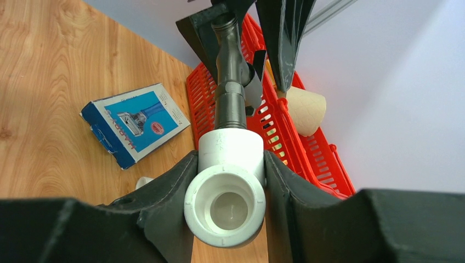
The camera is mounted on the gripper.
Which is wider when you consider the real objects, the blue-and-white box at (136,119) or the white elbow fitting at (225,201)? blue-and-white box
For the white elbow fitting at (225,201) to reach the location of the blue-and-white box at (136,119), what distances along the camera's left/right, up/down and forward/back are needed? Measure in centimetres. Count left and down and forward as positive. (16, -5, 30)
